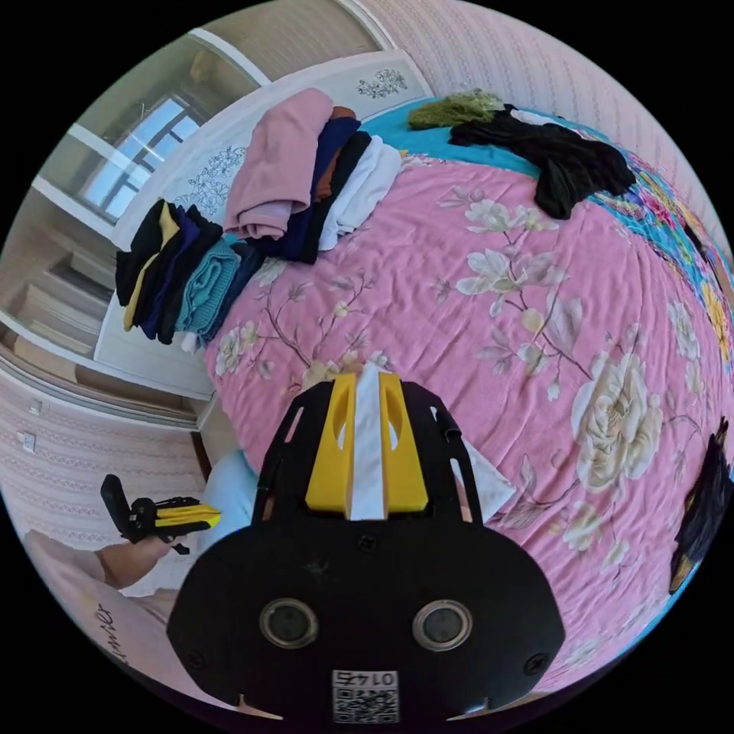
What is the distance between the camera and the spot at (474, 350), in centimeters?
Approximately 21.8 centimeters.
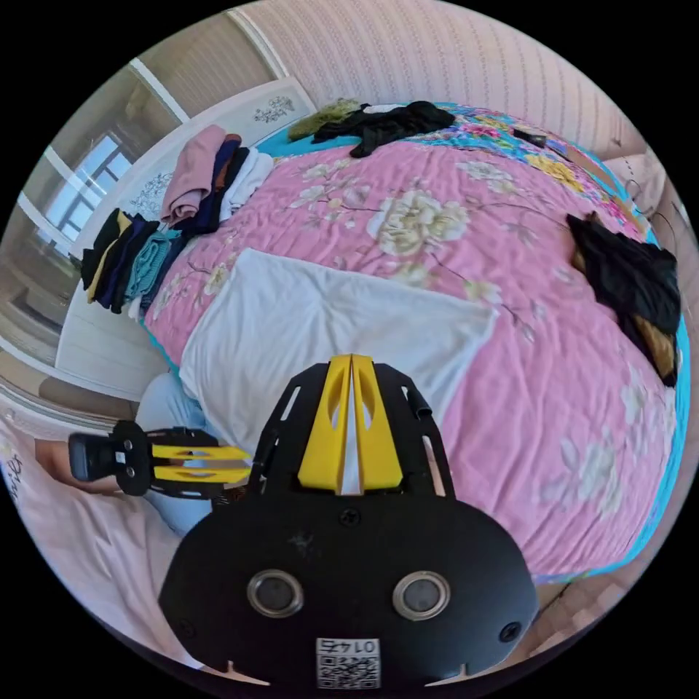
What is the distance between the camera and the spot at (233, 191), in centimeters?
Approximately 39.2 centimeters.
